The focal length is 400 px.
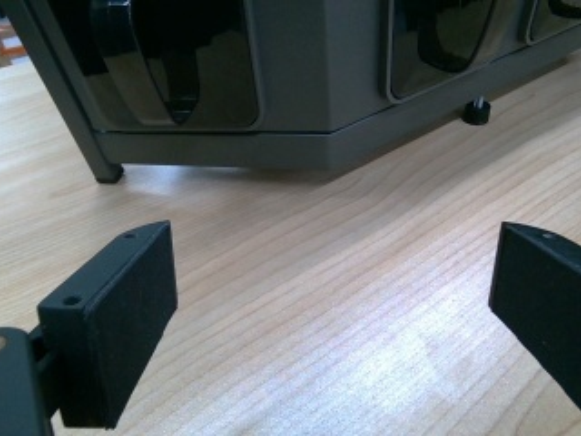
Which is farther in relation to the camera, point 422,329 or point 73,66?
point 73,66

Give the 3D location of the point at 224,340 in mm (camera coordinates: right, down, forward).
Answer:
(-23, 42, 135)

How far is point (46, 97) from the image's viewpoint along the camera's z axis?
295mm

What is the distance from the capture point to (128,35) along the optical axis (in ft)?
0.406

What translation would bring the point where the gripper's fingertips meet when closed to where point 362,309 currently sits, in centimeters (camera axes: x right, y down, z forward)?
(1.4, 2.5, 2.6)

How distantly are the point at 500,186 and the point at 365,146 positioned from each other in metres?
0.067

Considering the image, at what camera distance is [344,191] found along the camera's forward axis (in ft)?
0.616

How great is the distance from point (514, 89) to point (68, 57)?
0.251 metres

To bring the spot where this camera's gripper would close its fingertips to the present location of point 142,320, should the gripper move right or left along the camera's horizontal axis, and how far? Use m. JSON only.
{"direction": "left", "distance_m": 0.041}

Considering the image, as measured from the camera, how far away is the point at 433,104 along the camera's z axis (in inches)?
7.68

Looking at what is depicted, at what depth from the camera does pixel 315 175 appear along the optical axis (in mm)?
199

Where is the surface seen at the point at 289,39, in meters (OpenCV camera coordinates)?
(0.000, -0.064, 0.141)

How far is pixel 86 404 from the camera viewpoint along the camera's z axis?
0.066 metres

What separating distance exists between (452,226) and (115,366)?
141 millimetres

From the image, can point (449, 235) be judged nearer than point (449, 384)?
No

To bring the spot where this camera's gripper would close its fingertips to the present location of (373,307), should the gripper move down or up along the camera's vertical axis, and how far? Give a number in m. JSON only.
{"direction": "down", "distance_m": 0.025}

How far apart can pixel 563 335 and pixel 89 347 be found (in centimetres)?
8.4

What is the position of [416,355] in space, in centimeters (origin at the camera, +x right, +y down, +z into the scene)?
(4.1, 4.4, 12.6)

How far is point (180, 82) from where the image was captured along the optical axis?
0.497 feet

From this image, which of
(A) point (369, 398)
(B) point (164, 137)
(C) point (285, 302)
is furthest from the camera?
(B) point (164, 137)

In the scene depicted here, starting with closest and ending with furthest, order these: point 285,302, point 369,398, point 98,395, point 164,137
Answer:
point 98,395
point 369,398
point 285,302
point 164,137

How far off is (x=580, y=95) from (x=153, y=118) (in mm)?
250

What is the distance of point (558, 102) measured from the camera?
234mm

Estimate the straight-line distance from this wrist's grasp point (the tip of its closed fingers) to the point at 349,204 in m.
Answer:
0.071

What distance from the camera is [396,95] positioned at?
0.165 m

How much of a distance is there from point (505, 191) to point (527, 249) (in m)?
0.111
